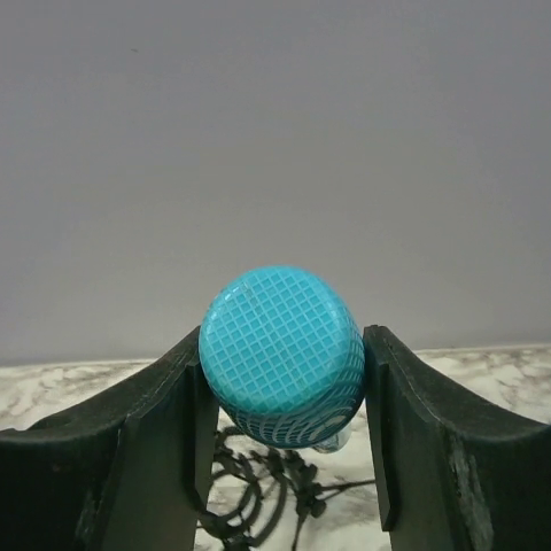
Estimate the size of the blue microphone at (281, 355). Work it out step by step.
Actual size ~ 4.6 cm
Edge pixels: (281, 266), (281, 448)
Apparent size = 448 - 266 = 182 px
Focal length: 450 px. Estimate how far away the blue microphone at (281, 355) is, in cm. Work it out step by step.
Distance = focal length * actual size / apparent size = 450 * 4.6 / 182 = 11.4 cm
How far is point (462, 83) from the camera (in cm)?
45.3
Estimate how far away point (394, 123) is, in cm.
48.5
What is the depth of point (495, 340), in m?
0.732
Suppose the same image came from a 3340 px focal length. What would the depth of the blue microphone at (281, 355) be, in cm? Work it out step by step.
Distance = focal length * actual size / apparent size = 3340 * 4.6 / 182 = 84.4 cm
